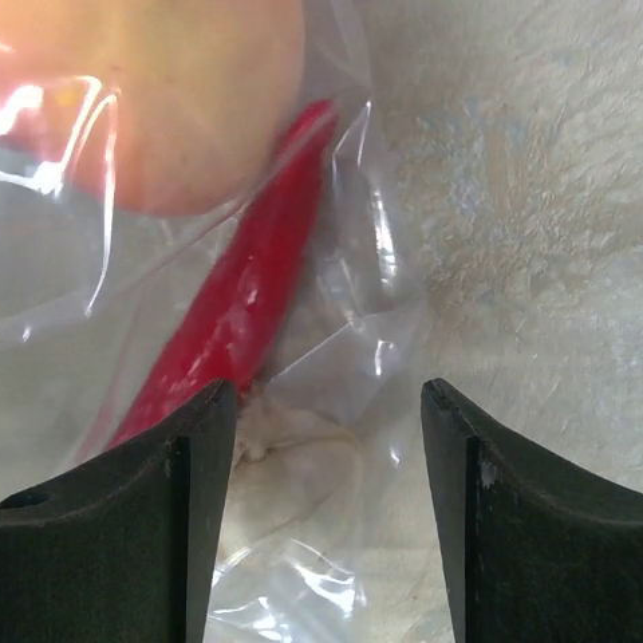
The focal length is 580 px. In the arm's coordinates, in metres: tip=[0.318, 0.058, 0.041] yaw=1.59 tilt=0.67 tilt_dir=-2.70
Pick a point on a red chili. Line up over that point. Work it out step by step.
Red chili: at (221, 340)
Going straight down, the gripper lands at: (356, 357)
Offset right in the picture ≈ -0.035 m
Offset up in the picture ≈ 0.008 m
Picture right, in the arm's axes = (cos(yaw), sin(yaw)) = (cos(1.59), sin(1.59)) = (-0.019, 1.000)
Picture up, in the arm's axes = (-sin(yaw), cos(yaw)) = (-1.000, -0.019)
Move = offset right × picture right + offset up × picture up = -0.035 × (-0.019, 1.000) + 0.008 × (-1.000, -0.019) = (-0.007, -0.035) m
Goal = tip + move = (0.318, 0.058) + (-0.007, -0.035) = (0.311, 0.023) m
Length of the move = √((-0.007)² + (-0.035)²) = 0.036 m
Lined up to begin with (within 0.02 m)? 0.036 ≥ 0.02, so no
